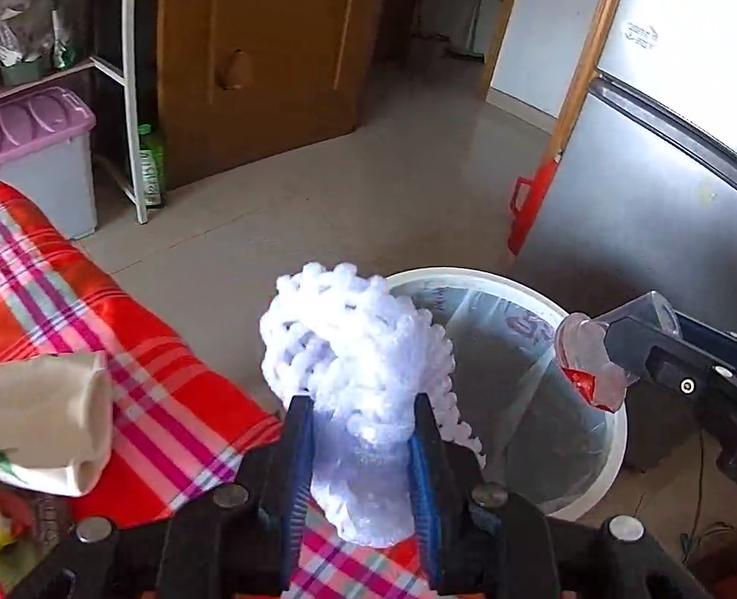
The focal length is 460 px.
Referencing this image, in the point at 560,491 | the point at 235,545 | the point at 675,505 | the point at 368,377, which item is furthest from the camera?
the point at 675,505

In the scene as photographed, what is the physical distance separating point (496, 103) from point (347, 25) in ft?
4.39

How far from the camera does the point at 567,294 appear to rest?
0.75m

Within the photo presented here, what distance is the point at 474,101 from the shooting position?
2.35 metres

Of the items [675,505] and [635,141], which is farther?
[675,505]

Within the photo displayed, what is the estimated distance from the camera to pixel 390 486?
0.331 feet

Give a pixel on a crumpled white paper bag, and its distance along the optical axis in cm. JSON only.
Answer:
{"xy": [27, 426], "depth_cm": 15.0}

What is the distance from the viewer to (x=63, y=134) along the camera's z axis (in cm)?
77.2

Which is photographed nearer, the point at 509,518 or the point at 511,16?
the point at 509,518

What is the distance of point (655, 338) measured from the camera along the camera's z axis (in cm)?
13.6

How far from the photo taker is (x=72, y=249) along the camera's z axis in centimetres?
28.4

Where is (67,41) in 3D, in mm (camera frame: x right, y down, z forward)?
(-761, -651, 829)

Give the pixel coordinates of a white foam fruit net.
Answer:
[356,367]

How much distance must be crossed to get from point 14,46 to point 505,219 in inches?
60.30

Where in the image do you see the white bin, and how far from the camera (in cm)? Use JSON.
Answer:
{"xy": [608, 471], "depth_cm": 27.4}

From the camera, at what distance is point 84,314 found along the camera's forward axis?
0.24 meters

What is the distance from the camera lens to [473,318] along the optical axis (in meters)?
0.42

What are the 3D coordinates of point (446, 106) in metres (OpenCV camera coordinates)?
(0.403, -0.987, 2.167)

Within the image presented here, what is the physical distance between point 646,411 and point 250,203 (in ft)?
3.61

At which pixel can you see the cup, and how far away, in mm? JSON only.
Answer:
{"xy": [593, 363], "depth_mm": 161}

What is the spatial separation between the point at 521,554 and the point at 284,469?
4.8cm
